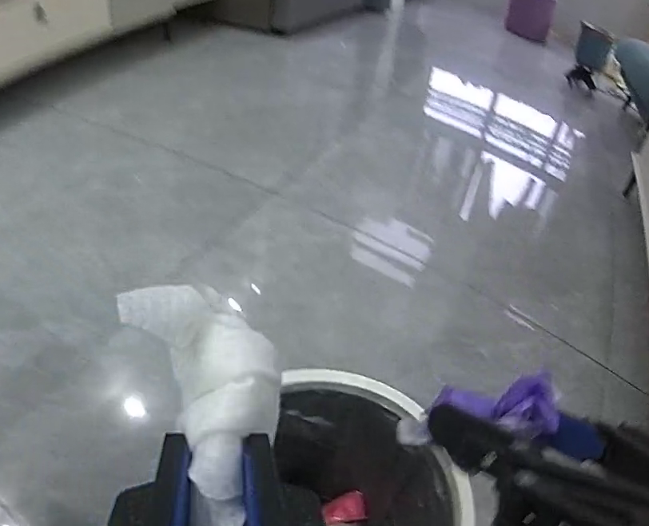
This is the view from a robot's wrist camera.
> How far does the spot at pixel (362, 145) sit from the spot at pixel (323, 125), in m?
0.136 metres
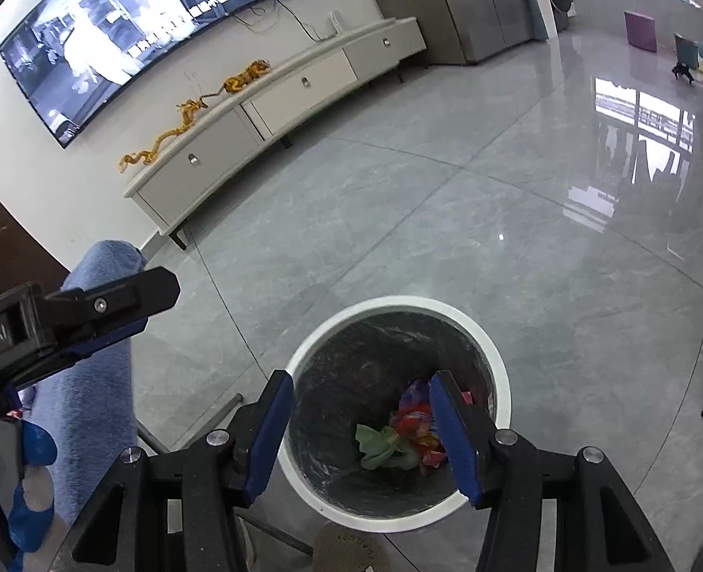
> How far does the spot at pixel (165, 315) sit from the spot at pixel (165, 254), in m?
0.500 metres
